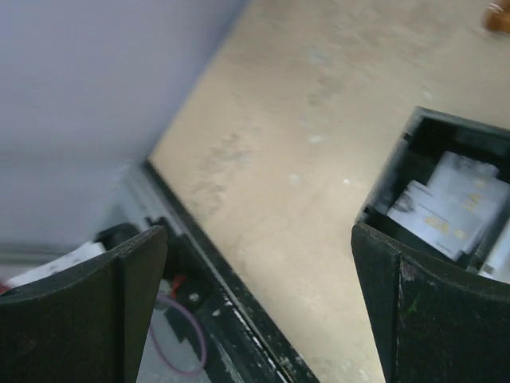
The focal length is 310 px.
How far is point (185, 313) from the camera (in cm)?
54.7
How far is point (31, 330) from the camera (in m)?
0.062
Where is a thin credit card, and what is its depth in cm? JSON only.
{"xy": [438, 219], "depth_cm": 35.7}
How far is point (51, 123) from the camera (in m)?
0.582
